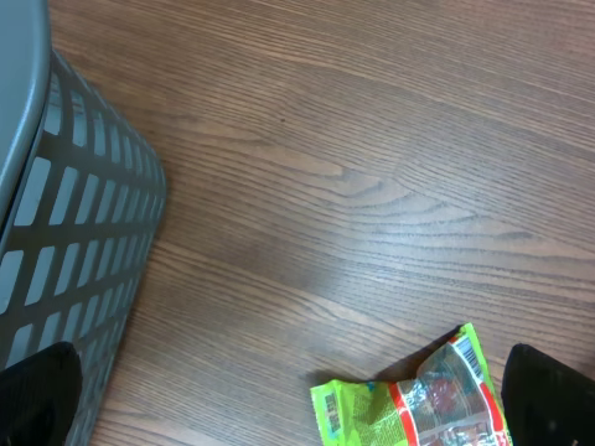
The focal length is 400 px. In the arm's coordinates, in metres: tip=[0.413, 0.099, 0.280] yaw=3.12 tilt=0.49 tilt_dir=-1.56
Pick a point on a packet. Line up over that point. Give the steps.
Packet: pixel (438, 409)
Spot straight below the gripper: (290, 271)
Error right in the image ≈ 0.127 m
Error up in the image ≈ -0.112 m
Image right, in the arm's axes = (cos(yaw), sin(yaw)) = (cos(3.12), sin(3.12)) = (-1.000, 0.022)
Image up, in the arm's axes = (-sin(yaw), cos(yaw)) = (-0.022, -1.000)
Move = error right × image right + error up × image up = 0.127 × (-1.000, 0.022) + (-0.112) × (-0.022, -1.000) = (-0.125, 0.115) m
Target = tip + move = (0.413, 0.099) + (-0.125, 0.115) = (0.288, 0.214) m
Distance to move = √((-0.125)² + 0.115²) = 0.170 m
Lined up before the move (within 0.02 m)? 0.170 ≥ 0.02, so no
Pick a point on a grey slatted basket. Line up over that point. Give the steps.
Grey slatted basket: pixel (68, 211)
Spot straight below the gripper: (290, 271)
Error right in the image ≈ -0.099 m
Error up in the image ≈ 0.042 m
Image right, in the arm's axes = (cos(yaw), sin(yaw)) = (cos(3.12), sin(3.12)) = (-1.000, 0.022)
Image up, in the arm's axes = (-sin(yaw), cos(yaw)) = (-0.022, -1.000)
Move = error right × image right + error up × image up = -0.099 × (-1.000, 0.022) + 0.042 × (-0.022, -1.000) = (0.098, -0.044) m
Target = tip + move = (0.413, 0.099) + (0.098, -0.044) = (0.511, 0.055) m
Distance to move = √(0.098² + (-0.044)²) = 0.107 m
Lined up before the move (within 0.02 m)? 0.107 ≥ 0.02, so no
